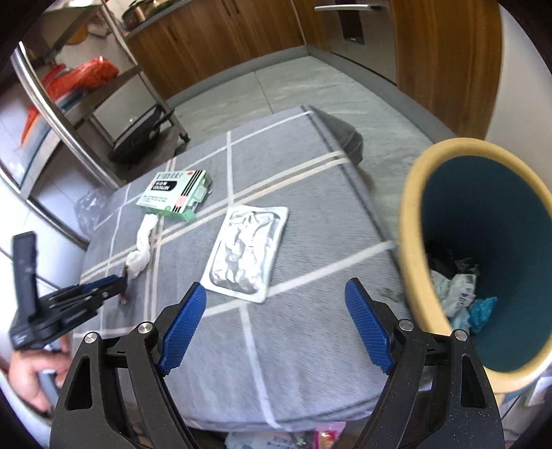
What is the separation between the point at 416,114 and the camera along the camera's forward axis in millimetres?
485

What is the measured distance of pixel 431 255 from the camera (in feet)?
0.837

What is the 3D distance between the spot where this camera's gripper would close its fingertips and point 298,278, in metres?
0.047

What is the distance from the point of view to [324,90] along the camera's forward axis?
78.7 cm

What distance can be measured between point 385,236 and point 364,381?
0.119 meters

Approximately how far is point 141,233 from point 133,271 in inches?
2.18

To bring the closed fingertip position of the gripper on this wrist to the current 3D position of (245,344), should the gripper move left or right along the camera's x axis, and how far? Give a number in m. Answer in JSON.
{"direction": "left", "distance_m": 0.027}

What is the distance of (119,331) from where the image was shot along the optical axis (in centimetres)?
19.5

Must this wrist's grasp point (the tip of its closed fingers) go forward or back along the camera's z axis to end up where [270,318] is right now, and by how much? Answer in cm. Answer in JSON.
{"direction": "forward", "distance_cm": 3.2}

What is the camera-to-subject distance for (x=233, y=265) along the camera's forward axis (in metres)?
0.191

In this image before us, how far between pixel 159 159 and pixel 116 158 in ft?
0.908

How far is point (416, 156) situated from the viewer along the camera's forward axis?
471 mm

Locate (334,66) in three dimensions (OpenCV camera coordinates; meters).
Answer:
(0.328, -0.913, 0.909)

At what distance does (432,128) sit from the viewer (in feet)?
1.437

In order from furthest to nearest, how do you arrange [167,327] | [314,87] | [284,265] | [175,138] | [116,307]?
[314,87]
[175,138]
[116,307]
[284,265]
[167,327]

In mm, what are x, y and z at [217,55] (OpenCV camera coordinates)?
(-417, -1211, 1077)

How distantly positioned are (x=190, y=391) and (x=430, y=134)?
759 millimetres

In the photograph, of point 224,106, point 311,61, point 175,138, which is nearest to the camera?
point 175,138

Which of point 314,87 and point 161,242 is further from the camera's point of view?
point 314,87

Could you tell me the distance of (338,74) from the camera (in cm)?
86.2

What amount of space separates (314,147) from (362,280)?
0.171 m

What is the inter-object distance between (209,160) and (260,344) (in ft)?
0.886

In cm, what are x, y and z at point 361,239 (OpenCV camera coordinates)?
(7.2, 0.9, 17.1)

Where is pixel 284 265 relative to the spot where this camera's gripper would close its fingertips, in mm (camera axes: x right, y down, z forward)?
(6, -4, 54)

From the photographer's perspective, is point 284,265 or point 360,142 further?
point 360,142

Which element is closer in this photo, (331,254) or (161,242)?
(331,254)

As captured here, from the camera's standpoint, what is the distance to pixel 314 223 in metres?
0.195
